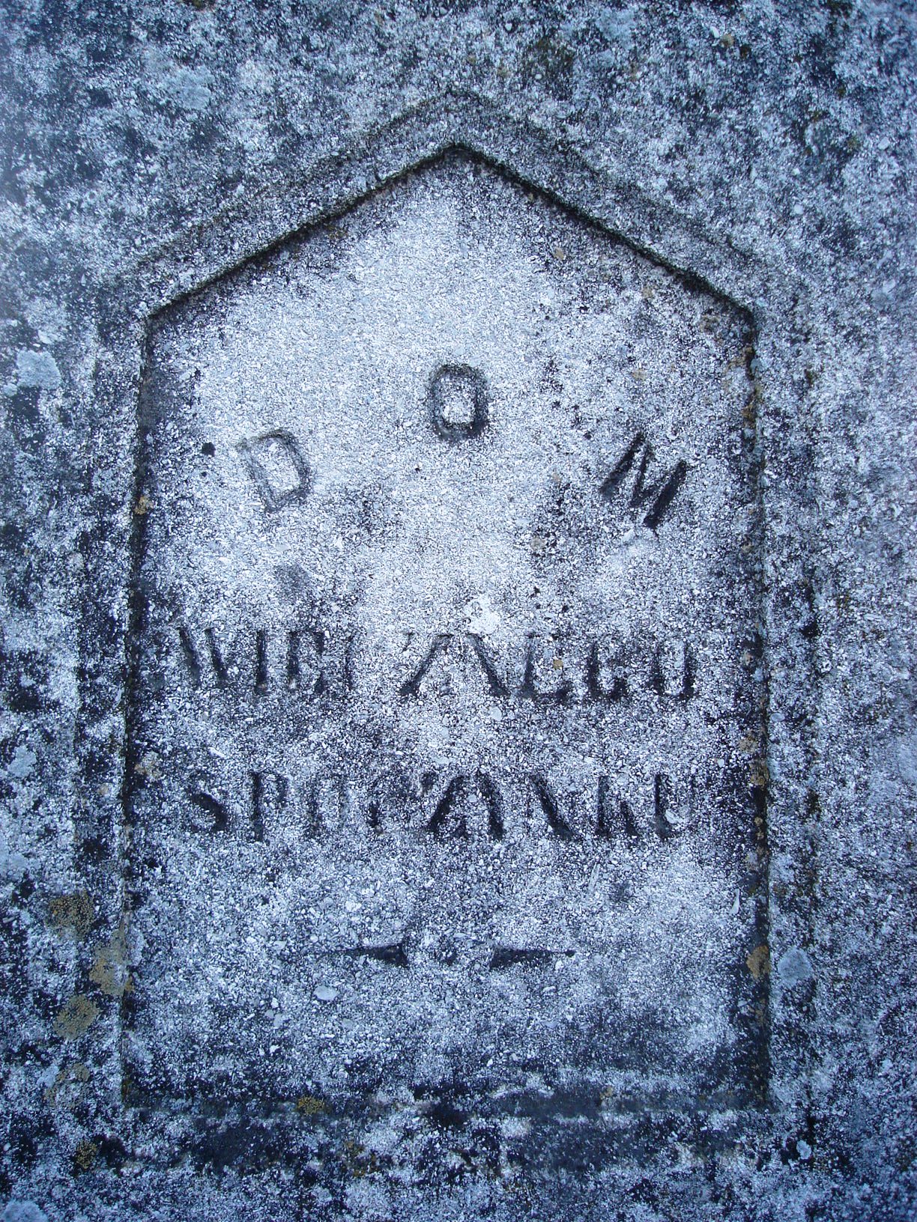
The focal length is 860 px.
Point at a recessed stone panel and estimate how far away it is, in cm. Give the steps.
Pixel: (445, 671)
Opposite edges: (438, 1089), (452, 158)
Span in the image = √((452 − 438)² + (1089 − 158)²) = 931 px
Physical span ≈ 51.0 cm
Depth = focal length × physical span ÷ span in the image = 860 × 51.0 ÷ 931 = 47.1 cm
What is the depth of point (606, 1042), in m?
0.47
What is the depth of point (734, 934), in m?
0.47
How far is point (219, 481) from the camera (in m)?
0.47
